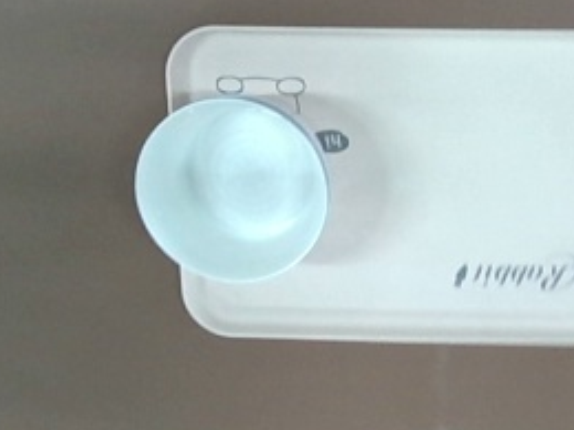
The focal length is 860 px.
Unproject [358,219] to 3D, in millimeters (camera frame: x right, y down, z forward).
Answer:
(50, 3, 592)

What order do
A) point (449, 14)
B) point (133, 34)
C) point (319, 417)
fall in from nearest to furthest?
point (449, 14) < point (133, 34) < point (319, 417)

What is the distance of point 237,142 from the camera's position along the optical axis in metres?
0.575

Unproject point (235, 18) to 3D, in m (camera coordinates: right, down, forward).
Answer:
(-0.033, -0.128, 0.563)

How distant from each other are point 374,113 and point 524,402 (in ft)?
0.783

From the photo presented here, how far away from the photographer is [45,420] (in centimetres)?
69.7

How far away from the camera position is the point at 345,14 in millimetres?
547

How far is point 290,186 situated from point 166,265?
11.7 cm

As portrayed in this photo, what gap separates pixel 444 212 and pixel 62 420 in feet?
1.081

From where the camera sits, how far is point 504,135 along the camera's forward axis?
550 mm

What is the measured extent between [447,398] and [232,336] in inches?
6.31

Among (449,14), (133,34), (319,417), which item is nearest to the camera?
(449,14)

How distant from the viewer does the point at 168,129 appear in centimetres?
54.7

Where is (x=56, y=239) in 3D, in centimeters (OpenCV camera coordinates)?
(-15.7, 1.5, 64.4)

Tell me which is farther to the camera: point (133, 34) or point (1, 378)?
point (1, 378)

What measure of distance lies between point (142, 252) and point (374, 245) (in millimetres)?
164

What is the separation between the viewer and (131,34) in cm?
58.1

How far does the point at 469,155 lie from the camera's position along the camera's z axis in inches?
22.04

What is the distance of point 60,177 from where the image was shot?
627 mm

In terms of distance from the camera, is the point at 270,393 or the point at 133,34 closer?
the point at 133,34

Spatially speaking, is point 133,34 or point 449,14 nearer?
point 449,14

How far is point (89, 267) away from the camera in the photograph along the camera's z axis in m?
0.647

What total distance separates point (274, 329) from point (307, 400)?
0.061 m
